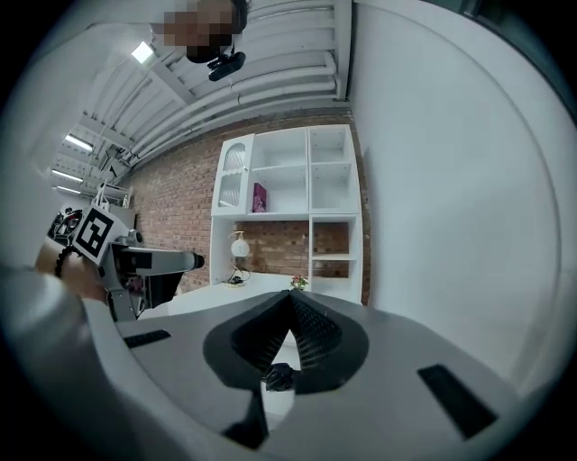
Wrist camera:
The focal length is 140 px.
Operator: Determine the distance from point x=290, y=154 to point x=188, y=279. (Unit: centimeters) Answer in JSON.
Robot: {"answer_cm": 175.5}
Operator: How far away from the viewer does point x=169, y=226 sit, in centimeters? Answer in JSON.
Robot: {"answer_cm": 144.5}
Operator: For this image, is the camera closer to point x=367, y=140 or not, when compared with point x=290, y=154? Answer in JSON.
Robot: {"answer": true}
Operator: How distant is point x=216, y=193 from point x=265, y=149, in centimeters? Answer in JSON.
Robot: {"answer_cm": 57.8}
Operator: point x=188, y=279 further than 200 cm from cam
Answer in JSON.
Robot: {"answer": false}
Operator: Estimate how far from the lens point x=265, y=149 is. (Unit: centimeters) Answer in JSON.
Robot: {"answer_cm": 111.8}
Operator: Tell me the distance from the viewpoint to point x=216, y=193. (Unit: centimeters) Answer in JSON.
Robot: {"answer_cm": 95.5}
